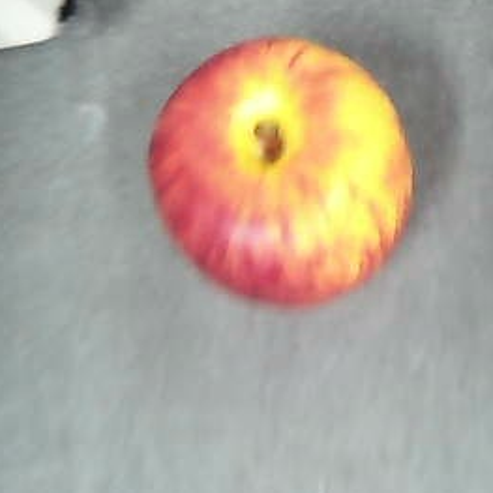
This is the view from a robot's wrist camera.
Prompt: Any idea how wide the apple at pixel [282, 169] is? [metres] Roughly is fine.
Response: My estimate is 0.07 metres.

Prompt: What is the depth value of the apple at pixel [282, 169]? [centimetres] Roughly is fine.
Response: I'd estimate 23 centimetres.

